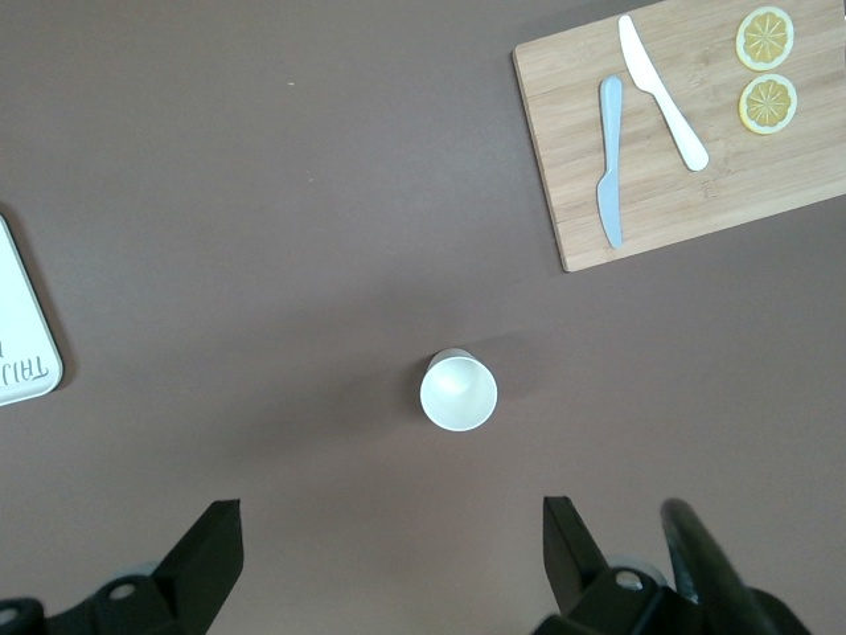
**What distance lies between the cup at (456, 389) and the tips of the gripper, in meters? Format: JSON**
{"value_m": 0.410}

